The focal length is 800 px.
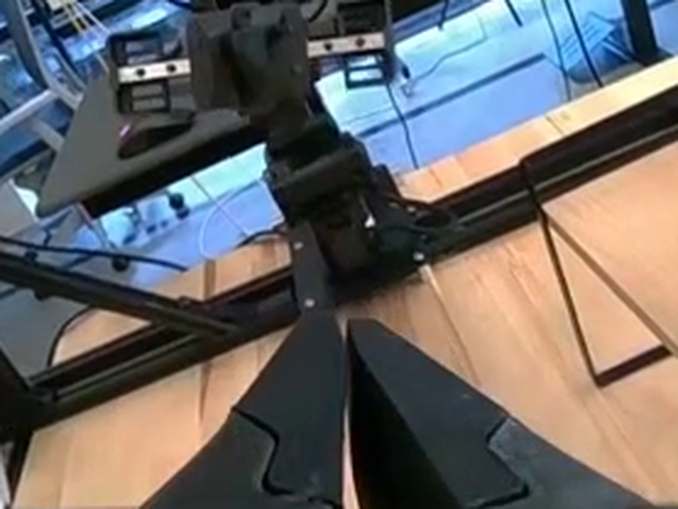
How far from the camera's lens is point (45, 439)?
0.762 m

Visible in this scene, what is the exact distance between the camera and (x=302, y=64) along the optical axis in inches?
19.06

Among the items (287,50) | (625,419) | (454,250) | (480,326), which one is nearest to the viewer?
(287,50)

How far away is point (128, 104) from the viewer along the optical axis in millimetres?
512

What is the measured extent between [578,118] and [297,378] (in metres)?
0.819

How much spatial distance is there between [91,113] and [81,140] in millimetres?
135

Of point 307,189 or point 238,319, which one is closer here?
point 307,189

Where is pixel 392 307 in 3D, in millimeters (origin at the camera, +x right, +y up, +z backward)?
(46, -46, -717)

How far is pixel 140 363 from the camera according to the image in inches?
30.59

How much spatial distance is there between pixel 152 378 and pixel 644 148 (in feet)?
1.685

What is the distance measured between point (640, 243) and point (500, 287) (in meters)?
0.265

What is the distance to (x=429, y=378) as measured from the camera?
0.280ft

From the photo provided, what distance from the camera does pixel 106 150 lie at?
1.211m

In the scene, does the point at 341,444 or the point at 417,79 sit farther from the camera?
the point at 417,79

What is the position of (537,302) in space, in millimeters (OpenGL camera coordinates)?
(156, -37, -644)

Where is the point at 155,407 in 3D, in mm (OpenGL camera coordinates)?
(-171, -141, -732)

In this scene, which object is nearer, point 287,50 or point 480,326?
point 287,50

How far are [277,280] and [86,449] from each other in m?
0.239

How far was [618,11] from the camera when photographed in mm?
3017

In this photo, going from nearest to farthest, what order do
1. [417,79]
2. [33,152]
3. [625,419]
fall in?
[625,419], [33,152], [417,79]

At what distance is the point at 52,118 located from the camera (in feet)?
9.580

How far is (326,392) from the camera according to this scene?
8.0 cm

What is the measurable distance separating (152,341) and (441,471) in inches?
29.98
